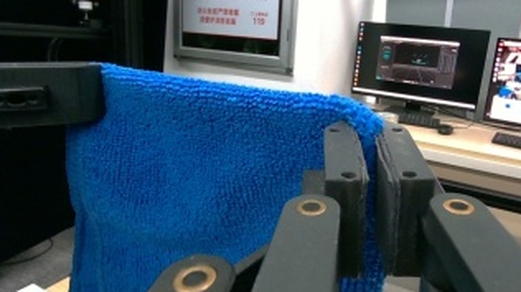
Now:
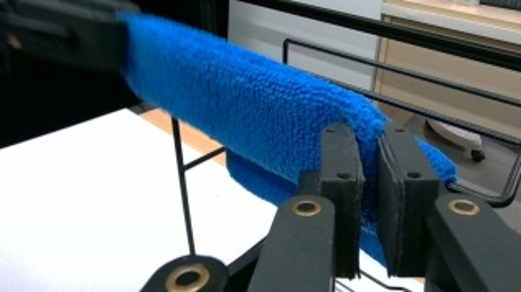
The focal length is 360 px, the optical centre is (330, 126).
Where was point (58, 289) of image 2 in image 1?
out of view
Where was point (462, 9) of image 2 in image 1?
hidden
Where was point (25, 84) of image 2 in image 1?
out of view
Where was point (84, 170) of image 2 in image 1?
out of view
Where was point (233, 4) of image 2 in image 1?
hidden
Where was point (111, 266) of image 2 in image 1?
out of view
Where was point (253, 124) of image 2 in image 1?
moved
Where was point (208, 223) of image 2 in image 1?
out of view
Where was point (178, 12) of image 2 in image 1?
hidden
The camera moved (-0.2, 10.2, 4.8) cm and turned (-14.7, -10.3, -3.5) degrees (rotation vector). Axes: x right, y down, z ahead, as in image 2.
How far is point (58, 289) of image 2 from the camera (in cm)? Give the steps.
Same point in image 1: out of view, so can't triangulate
Estimated depth ≈ 36.3 cm
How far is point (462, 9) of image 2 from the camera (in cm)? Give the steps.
Same point in image 1: hidden, so can't triangulate
Estimated depth ≈ 130.1 cm
